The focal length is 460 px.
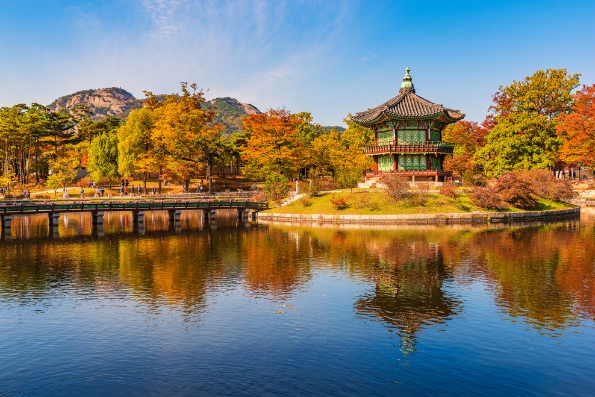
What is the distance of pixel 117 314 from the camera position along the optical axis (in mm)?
19658

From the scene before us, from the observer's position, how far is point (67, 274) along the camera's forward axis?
28.1 m

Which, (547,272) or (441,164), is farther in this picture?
(441,164)

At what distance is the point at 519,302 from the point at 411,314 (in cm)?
535

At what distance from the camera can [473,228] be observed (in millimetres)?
48865

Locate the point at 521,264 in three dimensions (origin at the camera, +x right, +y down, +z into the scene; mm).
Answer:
(14045, 4122, 29058)

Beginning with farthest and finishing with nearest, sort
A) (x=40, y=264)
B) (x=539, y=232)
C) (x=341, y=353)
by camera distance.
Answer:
(x=539, y=232), (x=40, y=264), (x=341, y=353)

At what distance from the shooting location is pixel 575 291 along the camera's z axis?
72.8 ft

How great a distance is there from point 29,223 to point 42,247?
24.2m

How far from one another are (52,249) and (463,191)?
48710mm

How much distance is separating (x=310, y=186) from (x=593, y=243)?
118 feet

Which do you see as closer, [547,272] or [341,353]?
[341,353]

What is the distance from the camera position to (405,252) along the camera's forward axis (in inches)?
1349

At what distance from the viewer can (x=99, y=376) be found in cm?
1380

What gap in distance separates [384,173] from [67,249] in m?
49.5

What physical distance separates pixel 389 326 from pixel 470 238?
25888mm

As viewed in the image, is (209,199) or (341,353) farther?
(209,199)

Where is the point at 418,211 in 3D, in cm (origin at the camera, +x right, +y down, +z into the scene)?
(1461, 161, 5598)

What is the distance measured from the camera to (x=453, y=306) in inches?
799

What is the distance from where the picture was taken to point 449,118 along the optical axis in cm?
7636

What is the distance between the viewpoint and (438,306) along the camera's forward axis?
67.0 ft

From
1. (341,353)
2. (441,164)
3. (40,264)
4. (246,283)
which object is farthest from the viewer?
(441,164)

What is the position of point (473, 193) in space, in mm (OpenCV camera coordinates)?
(22574, -618, 59496)
